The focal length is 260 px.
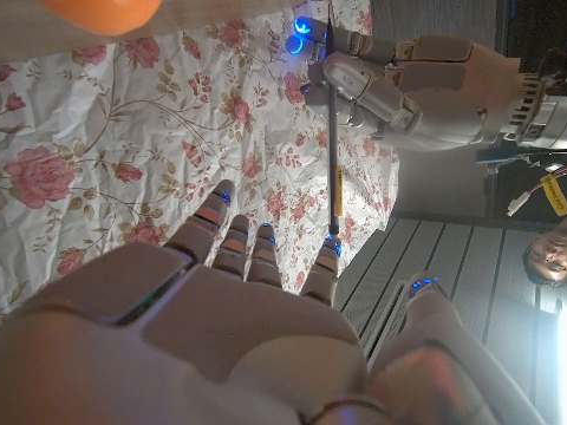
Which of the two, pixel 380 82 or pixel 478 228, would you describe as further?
pixel 478 228

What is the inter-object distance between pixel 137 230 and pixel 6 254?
0.174m

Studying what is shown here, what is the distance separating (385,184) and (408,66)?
0.998 metres

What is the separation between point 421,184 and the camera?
2.119 metres

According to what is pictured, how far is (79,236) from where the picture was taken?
0.465 m

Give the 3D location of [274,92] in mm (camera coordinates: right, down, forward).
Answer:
(-21, -288, 700)

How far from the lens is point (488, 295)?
57.50 inches

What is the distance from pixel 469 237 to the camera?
6.156ft

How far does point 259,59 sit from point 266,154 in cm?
21.2

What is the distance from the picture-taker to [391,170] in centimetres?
118.6

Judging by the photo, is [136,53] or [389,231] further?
[389,231]

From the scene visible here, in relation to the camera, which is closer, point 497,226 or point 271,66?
point 271,66

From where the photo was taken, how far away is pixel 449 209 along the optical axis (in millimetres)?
2098

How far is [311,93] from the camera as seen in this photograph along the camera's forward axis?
19.3 centimetres

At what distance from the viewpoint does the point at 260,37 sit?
682 mm

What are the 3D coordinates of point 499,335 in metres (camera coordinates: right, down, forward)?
(1.085, 0.573, 1.262)

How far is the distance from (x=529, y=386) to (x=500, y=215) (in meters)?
1.227
